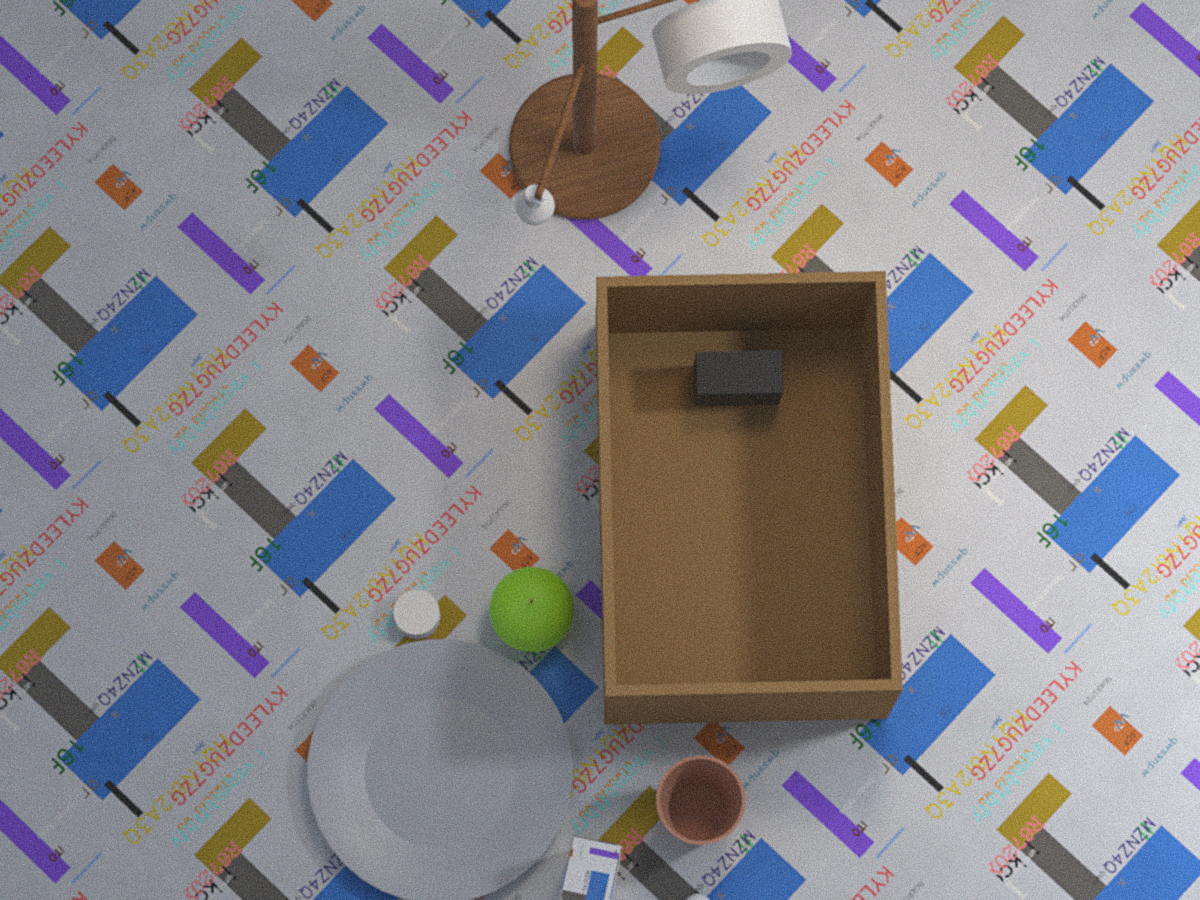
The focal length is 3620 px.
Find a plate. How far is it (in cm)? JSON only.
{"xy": [439, 771], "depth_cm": 331.0}
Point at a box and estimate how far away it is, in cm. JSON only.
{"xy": [738, 378], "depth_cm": 331.9}
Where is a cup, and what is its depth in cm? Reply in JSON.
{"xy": [700, 800], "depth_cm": 330.5}
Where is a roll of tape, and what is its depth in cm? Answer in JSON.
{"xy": [720, 44], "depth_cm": 311.7}
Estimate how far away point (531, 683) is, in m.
3.31
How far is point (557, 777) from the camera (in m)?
3.30
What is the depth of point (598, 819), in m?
3.31
